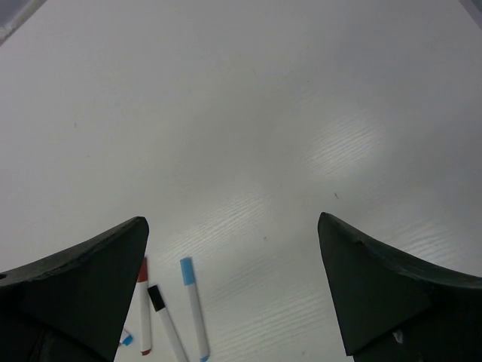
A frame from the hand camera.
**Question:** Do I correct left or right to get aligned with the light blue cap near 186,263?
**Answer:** Left

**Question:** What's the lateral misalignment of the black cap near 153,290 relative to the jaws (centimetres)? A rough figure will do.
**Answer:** 11 centimetres to the left

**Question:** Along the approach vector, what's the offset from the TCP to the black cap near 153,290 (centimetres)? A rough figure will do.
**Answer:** 5 centimetres

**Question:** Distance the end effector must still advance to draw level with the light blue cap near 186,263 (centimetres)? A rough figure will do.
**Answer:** 8 centimetres

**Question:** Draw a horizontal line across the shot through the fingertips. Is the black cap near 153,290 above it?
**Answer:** No

